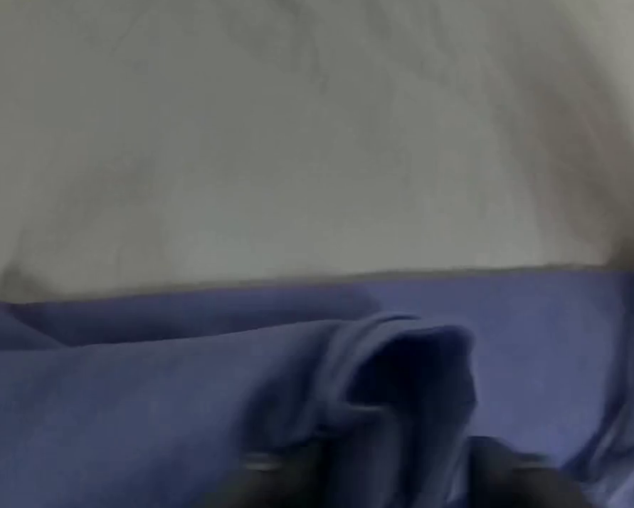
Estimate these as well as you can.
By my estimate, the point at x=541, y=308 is 0.141 m from the camera.
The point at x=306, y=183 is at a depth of 0.162 m.
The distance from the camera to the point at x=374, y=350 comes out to 0.117 m.
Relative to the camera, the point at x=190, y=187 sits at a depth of 0.157 m.
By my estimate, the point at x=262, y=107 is 0.172 m from the camera.
